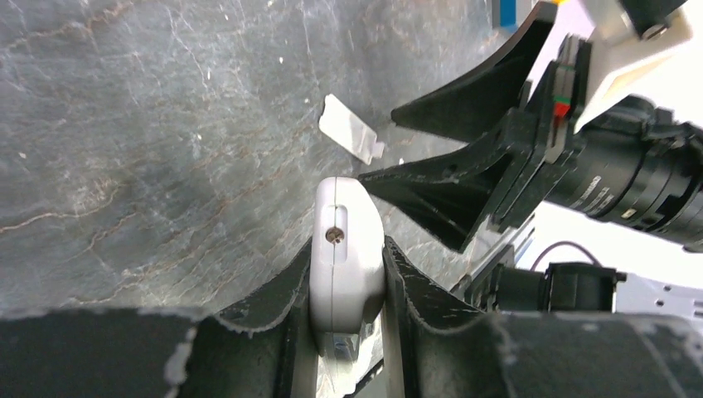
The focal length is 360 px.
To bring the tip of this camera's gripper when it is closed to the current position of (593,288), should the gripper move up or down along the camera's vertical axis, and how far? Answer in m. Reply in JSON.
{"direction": "down", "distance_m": 0.082}

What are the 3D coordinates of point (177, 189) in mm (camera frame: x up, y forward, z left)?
(4, 146, 74)

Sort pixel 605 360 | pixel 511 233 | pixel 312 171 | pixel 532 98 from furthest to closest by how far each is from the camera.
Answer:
pixel 511 233 > pixel 312 171 > pixel 532 98 > pixel 605 360

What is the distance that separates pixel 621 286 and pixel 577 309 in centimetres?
5.2

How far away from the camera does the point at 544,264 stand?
73.6cm

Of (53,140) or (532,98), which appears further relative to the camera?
(532,98)

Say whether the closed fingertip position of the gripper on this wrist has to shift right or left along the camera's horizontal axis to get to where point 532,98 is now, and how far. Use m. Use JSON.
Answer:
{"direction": "right", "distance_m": 0.083}

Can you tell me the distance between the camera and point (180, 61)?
0.145m

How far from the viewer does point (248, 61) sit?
0.561 feet

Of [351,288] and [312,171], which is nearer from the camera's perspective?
[351,288]

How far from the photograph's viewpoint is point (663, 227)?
0.172 meters

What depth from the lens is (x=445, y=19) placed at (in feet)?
1.143

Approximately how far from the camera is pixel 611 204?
175 millimetres

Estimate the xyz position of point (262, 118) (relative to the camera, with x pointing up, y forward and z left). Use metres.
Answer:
(0.041, 0.179, 0.048)

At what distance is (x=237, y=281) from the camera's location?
0.171 meters

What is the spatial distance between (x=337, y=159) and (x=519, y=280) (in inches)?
13.89

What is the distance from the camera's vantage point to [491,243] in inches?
19.91

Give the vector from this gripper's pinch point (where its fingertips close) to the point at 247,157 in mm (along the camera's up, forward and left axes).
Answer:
(40, 24, 51)

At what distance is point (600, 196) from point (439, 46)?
223mm

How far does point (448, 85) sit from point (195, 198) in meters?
0.166

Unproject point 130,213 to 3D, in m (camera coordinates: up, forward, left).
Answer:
(-0.005, 0.133, 0.085)

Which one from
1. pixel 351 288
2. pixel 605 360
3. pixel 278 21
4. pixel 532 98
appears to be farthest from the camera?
pixel 278 21

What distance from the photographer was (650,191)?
165mm

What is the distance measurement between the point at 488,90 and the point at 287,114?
0.122 metres

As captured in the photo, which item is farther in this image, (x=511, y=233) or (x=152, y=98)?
(x=511, y=233)

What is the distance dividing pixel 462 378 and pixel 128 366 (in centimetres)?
3.7

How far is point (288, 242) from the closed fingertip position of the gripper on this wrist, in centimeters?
6.0
